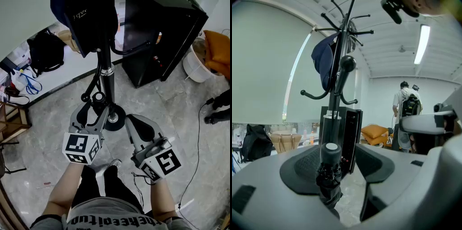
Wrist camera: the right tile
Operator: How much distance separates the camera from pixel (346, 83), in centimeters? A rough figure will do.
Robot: That's 161 centimeters.
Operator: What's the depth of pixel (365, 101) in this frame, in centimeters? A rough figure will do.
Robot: I'd say 235 centimeters.
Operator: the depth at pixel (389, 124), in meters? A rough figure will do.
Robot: Approximately 2.30 meters.
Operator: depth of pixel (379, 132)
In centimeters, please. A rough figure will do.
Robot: Depth: 120 centimeters.
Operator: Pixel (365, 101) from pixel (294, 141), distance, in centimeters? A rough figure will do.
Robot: approx 227 centimeters
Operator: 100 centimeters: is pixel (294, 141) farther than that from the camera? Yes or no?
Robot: no
